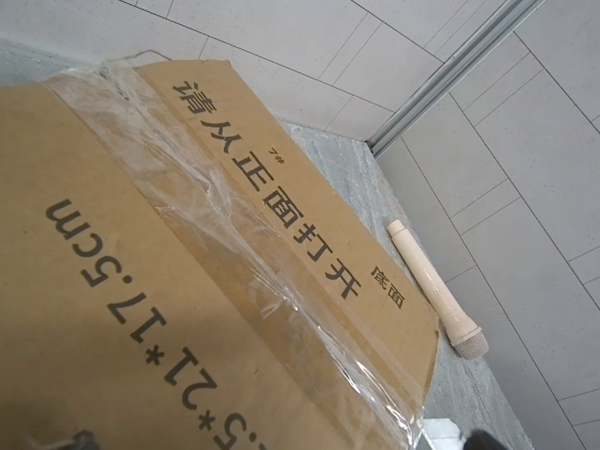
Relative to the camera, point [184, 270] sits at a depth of 0.16 meters.
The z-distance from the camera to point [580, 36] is 0.62 meters.
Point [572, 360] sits 0.62 meters from the camera.
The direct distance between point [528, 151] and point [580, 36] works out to 0.17 meters.
